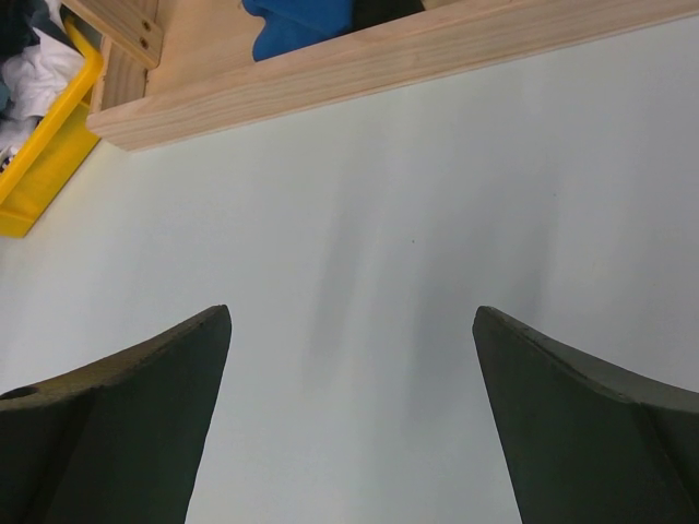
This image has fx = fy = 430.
1. What depth would a depth sensor at the camera report for the yellow basket at [45, 164]?
45.1 centimetres.
2. Give the depth of point [226, 243] relative to the camera.
37.7 centimetres.
3. Length of the straight line joining point [226, 243] and the yellow basket at [45, 164]?
24.6 centimetres.
4. is the camera less than 20 centimetres away from point [241, 262]
Write 1 for yes and 0 for no.
0
5. Which has the larger distance to the camera, point [611, 60] or point [288, 44]?
Point [288, 44].
6. Could you estimate how far point [267, 378] is from the camera?
33.2 centimetres.
7. what depth is point [648, 361] at
23.9 centimetres.
8. How far is point [572, 207] from where the picture was taken?
27.4 centimetres.
